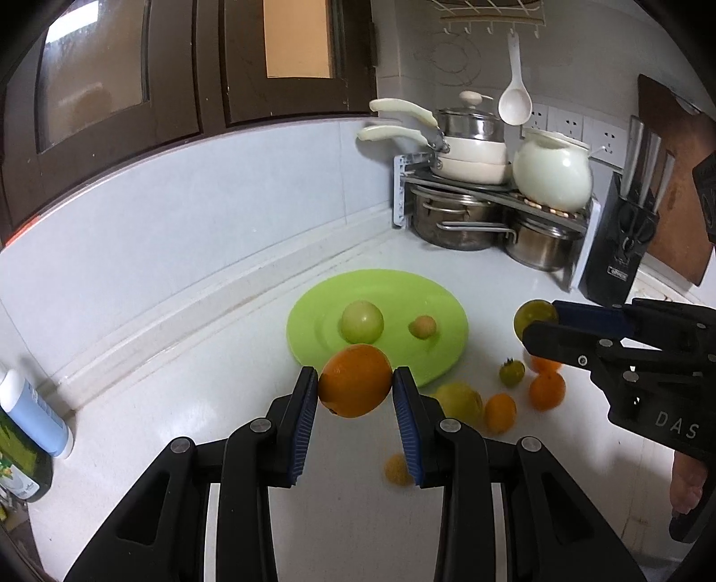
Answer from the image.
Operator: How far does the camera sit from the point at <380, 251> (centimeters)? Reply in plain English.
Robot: The point at <380, 251> appears at a camera distance of 51.5 cm.
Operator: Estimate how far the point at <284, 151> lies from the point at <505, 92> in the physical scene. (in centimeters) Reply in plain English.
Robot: The point at <505, 92> and the point at <284, 151> sit about 43.3 cm from each other.
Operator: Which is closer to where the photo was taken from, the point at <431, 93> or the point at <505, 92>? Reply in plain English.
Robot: Between the point at <431, 93> and the point at <505, 92>, the lens is nearest to the point at <505, 92>.
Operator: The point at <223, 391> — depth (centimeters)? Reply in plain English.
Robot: The point at <223, 391> has a depth from the camera of 27.2 cm.
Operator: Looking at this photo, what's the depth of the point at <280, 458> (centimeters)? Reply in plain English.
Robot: Relative to the camera, the point at <280, 458> sits at a depth of 6.7 cm.
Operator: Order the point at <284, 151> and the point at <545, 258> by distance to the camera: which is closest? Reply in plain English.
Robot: Checking the point at <284, 151> against the point at <545, 258>, the one with less depth is the point at <284, 151>.
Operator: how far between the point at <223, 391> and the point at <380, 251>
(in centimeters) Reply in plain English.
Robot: In the real scene, the point at <223, 391> and the point at <380, 251> are separated by 37.0 cm, point to point.
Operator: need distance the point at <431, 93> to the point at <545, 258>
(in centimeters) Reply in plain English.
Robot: The distance of the point at <431, 93> from the point at <545, 258> is about 44.1 cm.
